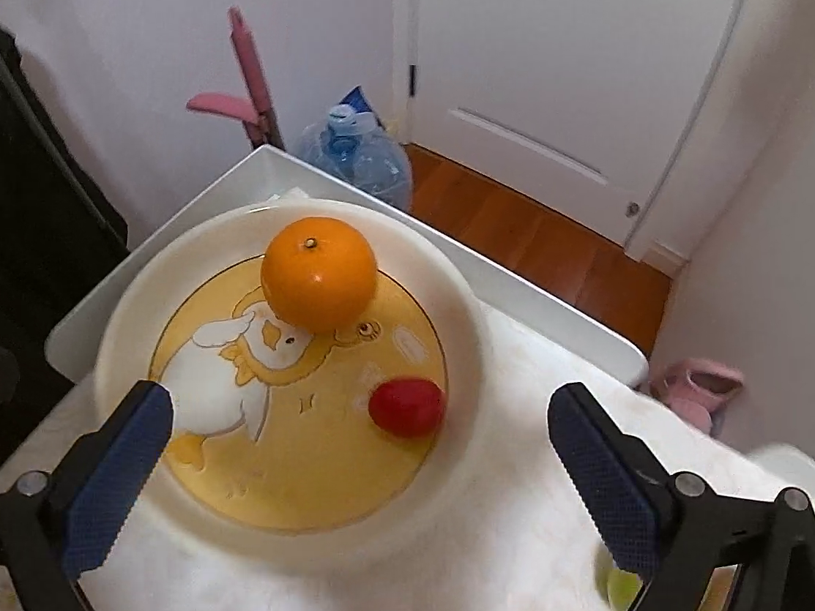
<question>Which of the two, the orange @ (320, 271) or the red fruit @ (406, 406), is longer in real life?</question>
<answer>The orange.</answer>
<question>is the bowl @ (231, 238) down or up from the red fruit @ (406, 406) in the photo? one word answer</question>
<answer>Up.</answer>
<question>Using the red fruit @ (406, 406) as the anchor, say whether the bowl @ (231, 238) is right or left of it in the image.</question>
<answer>Left.</answer>
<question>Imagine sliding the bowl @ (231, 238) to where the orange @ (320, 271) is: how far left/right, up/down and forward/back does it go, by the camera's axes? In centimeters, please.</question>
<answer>5.7 centimetres to the right / 1.8 centimetres down / 4.6 centimetres back.</answer>
